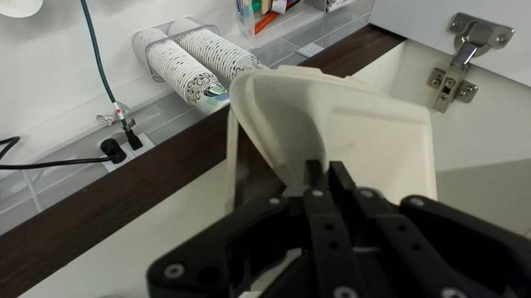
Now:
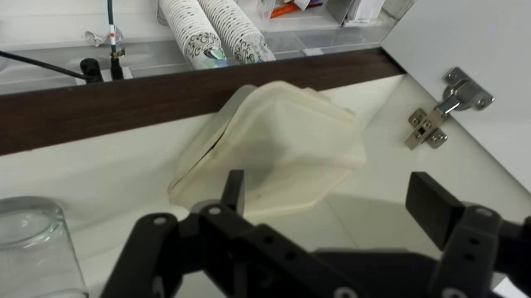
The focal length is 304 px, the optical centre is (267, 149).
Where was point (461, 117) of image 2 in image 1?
[484, 62]
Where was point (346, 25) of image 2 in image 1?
[330, 9]
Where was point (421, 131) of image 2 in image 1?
[446, 91]
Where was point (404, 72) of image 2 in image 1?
[404, 38]
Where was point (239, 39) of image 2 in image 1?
[233, 66]
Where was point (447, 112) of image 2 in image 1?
[466, 62]
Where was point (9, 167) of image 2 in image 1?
[53, 287]
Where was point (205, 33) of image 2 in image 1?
[198, 75]
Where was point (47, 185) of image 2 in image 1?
[95, 288]
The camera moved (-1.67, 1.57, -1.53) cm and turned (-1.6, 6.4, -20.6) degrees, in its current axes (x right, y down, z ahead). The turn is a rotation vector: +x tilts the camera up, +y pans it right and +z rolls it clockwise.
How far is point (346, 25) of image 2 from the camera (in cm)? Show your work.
In image 1: (330, 9)
Lens distortion: small
Corrected for the turn = (330, 9) rotated by (1.6, -6.4, 20.6) degrees = (342, 27)
Shift in x = 342 - 346 = -4 px, too small to triangulate
Depth by eye ≈ 114.3 cm
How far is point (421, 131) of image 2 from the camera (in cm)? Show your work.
In image 1: (446, 91)
Lens distortion: small
Corrected for the turn = (446, 91) rotated by (1.6, -6.4, 20.6) degrees = (414, 143)
Shift in y = 143 - 131 = 12 px
Pixels from centre = 143 - 149 = -6 px
Depth = (focal length · move down - pixels from centre · move ahead) / shift = (304 · 1.57 - (-6) · (-1.53)) / 12 = (477.28 - 9.18) / 12 = 468.1 / 12 = 39.0 cm
